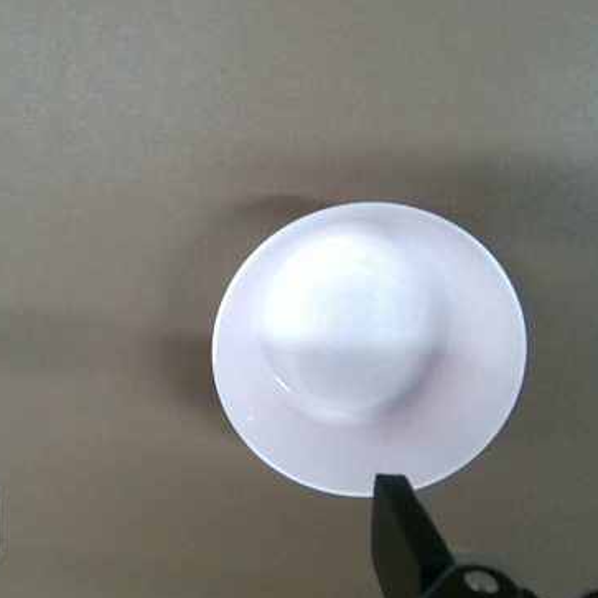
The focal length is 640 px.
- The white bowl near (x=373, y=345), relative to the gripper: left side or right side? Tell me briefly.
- To grasp the white bowl near (x=373, y=345), the jaws have to slide right.
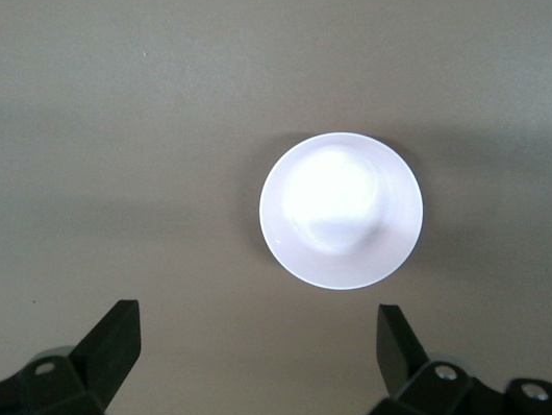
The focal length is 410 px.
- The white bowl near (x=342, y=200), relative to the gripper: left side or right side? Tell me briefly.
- To grasp the white bowl near (x=342, y=200), the jaws have to slide right.
